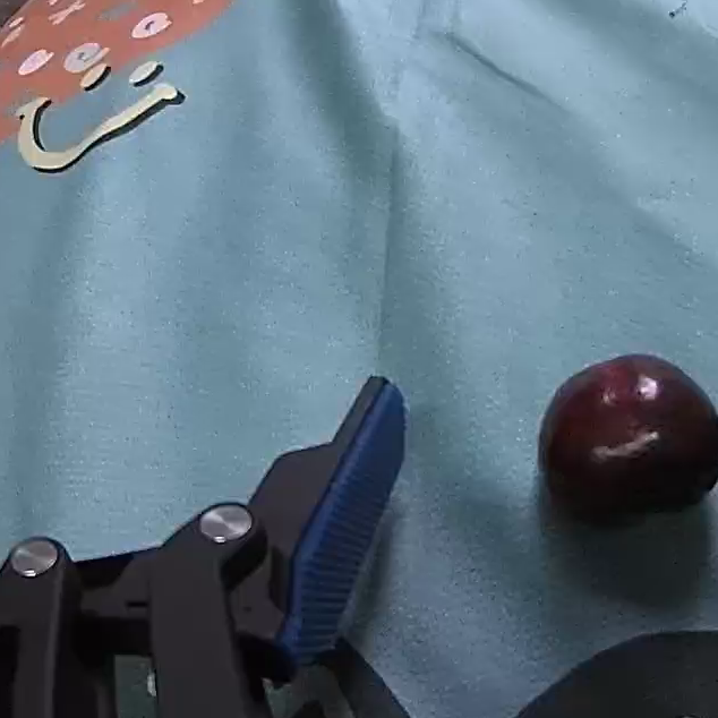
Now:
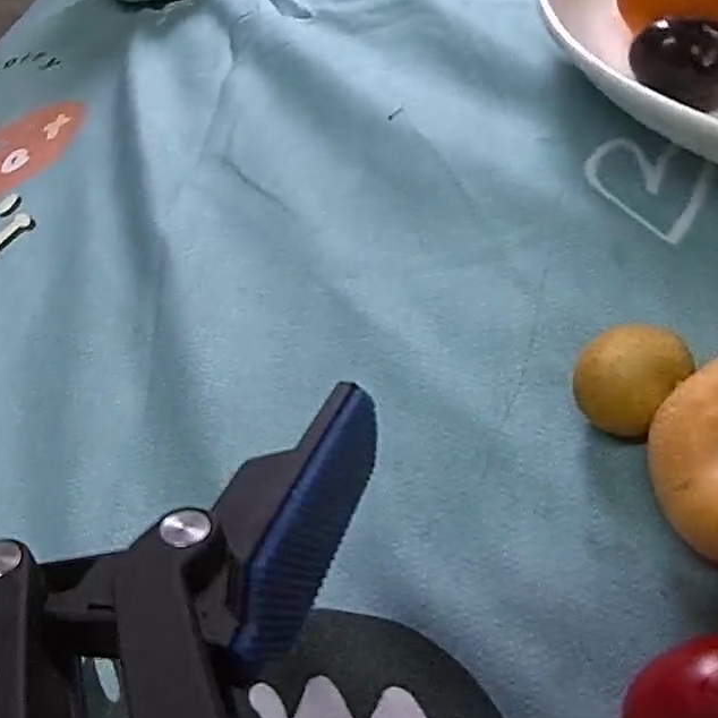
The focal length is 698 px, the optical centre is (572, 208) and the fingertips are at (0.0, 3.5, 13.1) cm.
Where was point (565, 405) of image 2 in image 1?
out of view
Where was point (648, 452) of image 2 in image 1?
out of view
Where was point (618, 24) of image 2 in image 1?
out of view
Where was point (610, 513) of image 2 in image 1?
out of view
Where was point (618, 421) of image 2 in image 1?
out of view
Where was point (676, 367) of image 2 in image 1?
out of view
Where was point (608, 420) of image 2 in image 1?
out of view
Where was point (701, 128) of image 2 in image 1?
out of view
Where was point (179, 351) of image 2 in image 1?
[435, 280]
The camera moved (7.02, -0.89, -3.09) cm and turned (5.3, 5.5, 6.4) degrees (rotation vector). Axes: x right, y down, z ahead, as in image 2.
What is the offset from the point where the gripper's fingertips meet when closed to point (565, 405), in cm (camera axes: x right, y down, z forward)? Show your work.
Same point in image 1: out of view, so can't triangulate
Depth ≈ 16.4 cm
Right of the camera ≈ -0.2 cm
Down from the camera ≈ 4.8 cm
Offset = (right, down, depth) − fingertips = (-0.2, 4.8, 16.4) − (0.0, 3.5, 13.1) = (-0.2, 1.3, 3.3) cm
Between the fingers? no
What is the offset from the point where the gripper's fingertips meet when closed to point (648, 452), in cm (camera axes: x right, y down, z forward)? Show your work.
Same point in image 1: out of view, so can't triangulate
Depth ≈ 14.0 cm
Right of the camera ≈ 1.6 cm
Down from the camera ≈ 5.1 cm
Offset = (right, down, depth) − fingertips = (1.6, 5.1, 14.0) − (0.0, 3.5, 13.1) = (1.6, 1.6, 0.9) cm
Between the fingers? no
